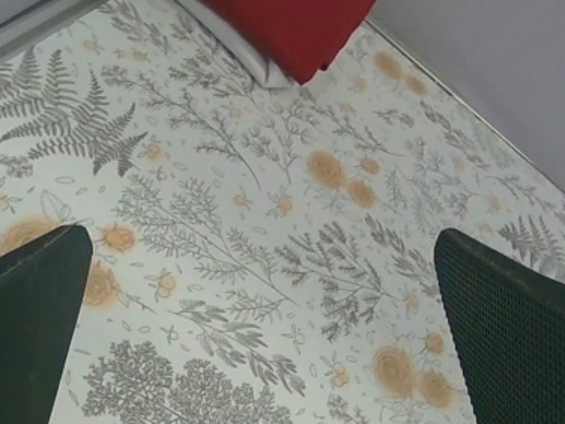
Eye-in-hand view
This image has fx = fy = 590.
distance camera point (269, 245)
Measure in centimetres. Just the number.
46.4

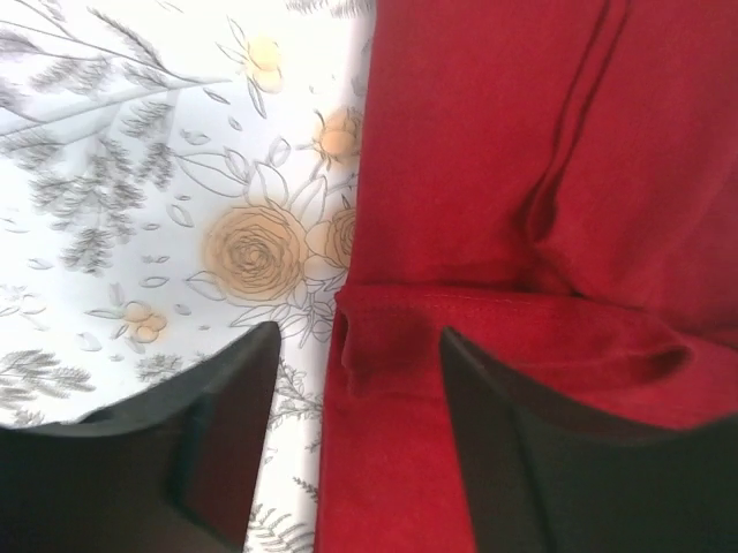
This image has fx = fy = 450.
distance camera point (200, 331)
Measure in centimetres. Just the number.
18.1

